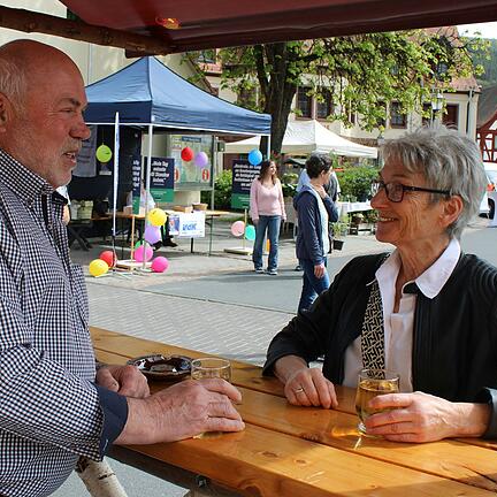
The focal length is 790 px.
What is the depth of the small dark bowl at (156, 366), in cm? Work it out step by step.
Edge pixels: (127, 364), (192, 364)
True size ≈ 21.3 cm
Size in pixels = 192 - 127 = 65 px
Depth = focal length * true size / size in pixels = 790 * 21.3 / 65 = 258.9 cm
